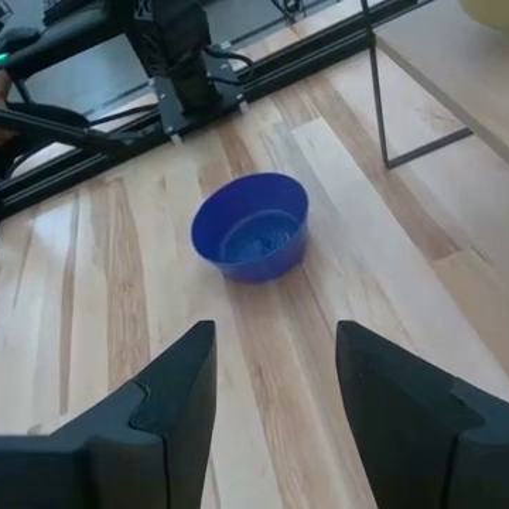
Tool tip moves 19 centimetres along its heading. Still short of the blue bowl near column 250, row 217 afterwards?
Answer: yes
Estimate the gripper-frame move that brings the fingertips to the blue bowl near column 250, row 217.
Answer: 0.9 centimetres right, 7.9 centimetres down, 38.4 centimetres forward
